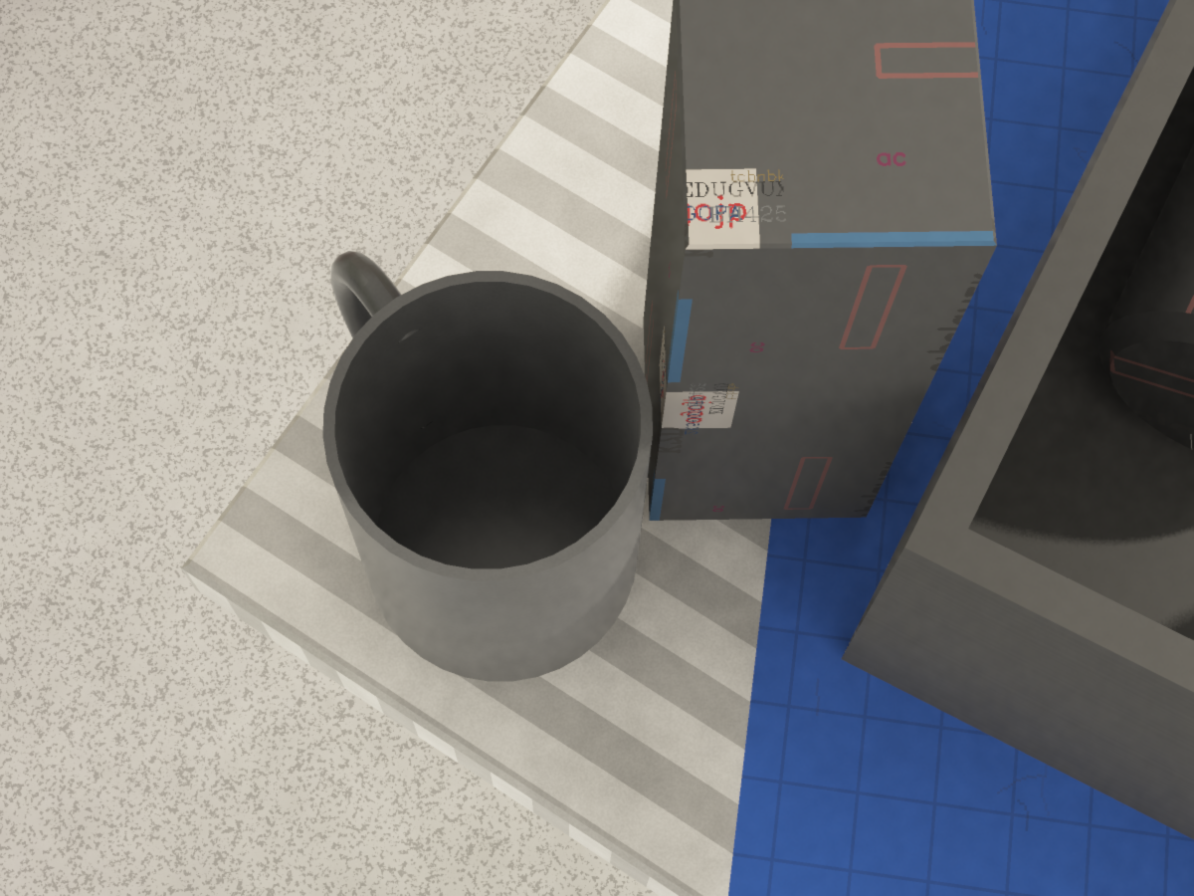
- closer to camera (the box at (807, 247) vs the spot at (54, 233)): The box at (807, 247).
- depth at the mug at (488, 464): 62 cm.
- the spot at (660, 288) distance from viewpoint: 53 cm.
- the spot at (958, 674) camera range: 56 cm.
